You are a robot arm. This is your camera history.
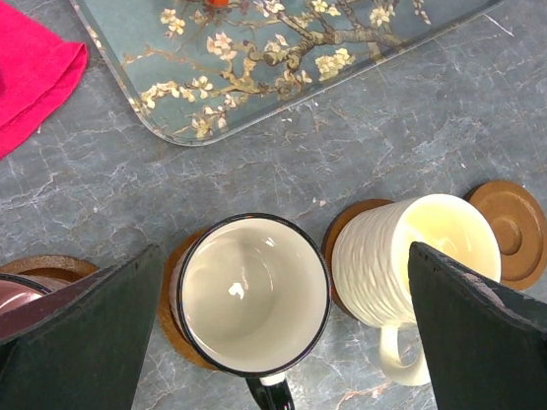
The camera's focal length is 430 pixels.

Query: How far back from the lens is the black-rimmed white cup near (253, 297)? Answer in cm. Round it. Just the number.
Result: 33
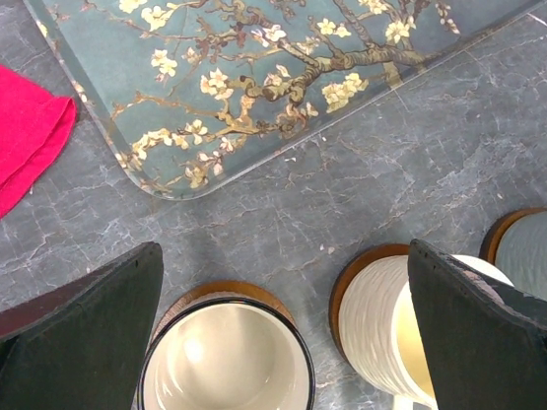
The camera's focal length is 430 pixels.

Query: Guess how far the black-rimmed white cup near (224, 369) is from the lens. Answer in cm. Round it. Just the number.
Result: 30
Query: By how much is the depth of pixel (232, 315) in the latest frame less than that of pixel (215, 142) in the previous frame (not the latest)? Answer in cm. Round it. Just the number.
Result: 5
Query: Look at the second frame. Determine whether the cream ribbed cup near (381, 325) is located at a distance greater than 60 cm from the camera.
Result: No
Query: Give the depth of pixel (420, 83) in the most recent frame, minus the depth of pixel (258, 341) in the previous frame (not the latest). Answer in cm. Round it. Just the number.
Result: 8
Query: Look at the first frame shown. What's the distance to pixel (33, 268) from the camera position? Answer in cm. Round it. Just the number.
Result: 29
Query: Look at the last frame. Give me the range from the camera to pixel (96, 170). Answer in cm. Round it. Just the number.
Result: 32
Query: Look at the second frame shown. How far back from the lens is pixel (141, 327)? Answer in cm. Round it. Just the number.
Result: 13
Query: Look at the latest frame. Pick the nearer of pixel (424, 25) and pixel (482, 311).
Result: pixel (482, 311)
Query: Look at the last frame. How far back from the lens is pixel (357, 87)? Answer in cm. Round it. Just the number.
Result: 36
